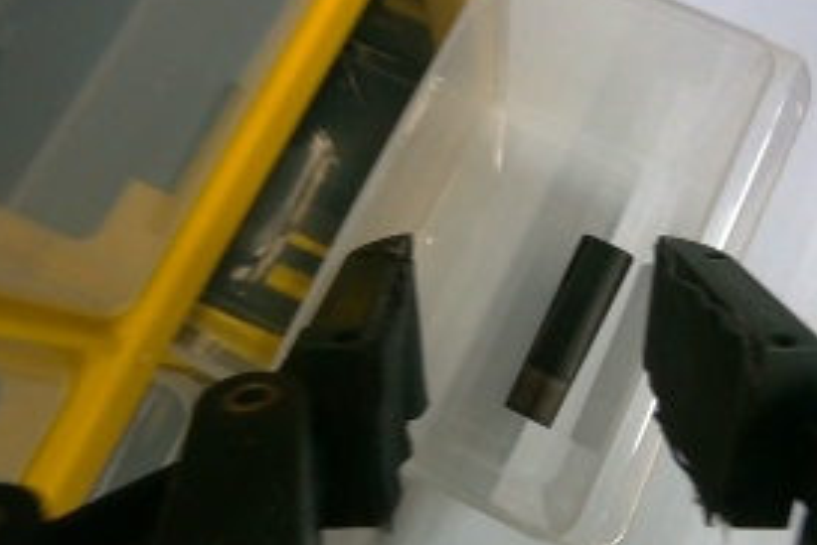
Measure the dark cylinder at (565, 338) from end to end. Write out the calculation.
Physical size ≈ 5.9 cm
Opposite edges: (529, 419), (610, 243)
Apparent size = √((610 − 529)² + (419 − 243)²) = 194 px
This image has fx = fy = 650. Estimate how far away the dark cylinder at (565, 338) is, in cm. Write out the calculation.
Distance = focal length × physical size ÷ apparent size = 650 × 5.9 ÷ 194 = 19.8 cm
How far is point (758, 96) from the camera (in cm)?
13.9
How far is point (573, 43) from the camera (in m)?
0.17
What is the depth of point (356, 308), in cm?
8.6
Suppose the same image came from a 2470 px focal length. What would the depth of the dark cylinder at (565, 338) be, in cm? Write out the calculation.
Distance = focal length × physical size ÷ apparent size = 2470 × 5.9 ÷ 194 = 75.1 cm
